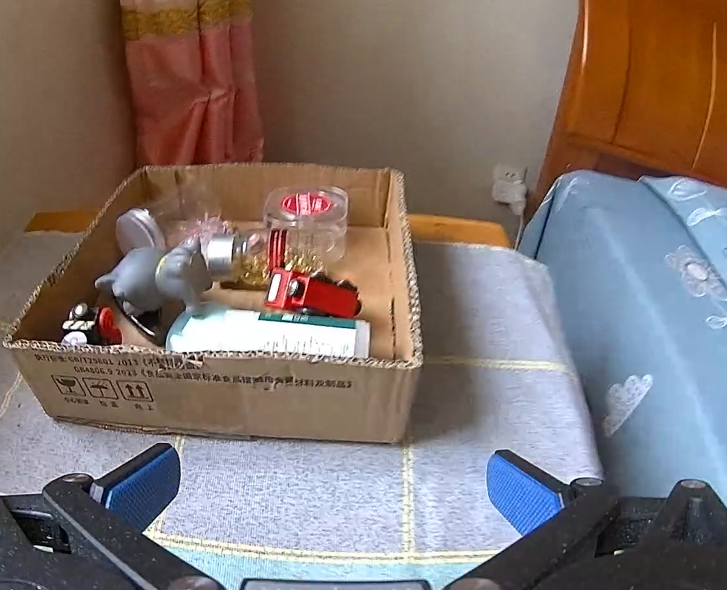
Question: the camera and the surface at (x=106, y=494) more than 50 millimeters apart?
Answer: yep

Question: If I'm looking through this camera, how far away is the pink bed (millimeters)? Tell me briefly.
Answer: I'd need a view that shows the pink bed, and this one doesn't.

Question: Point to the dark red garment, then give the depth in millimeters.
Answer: I can't find the dark red garment in this picture.

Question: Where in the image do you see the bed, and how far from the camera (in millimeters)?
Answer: (x=692, y=311), 629 millimeters

